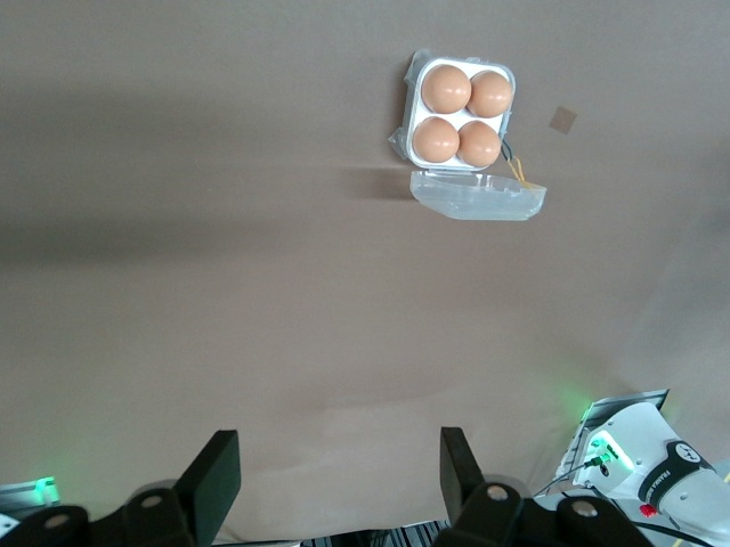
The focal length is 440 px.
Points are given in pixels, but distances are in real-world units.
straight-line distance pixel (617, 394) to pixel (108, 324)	32.9 in
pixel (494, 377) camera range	27.1 in
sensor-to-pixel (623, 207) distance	23.2 in
